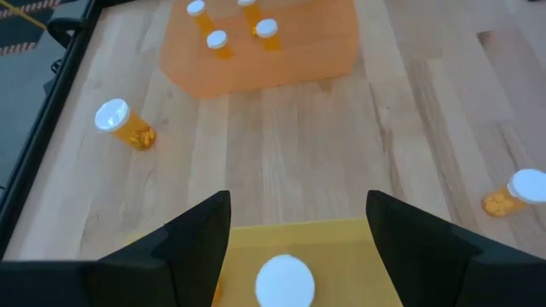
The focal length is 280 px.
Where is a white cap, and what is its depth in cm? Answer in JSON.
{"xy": [285, 281], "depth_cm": 20.8}
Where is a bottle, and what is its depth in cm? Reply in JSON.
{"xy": [522, 193], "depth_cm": 20.5}
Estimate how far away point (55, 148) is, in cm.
42.0
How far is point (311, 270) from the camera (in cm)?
26.9
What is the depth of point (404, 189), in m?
0.284
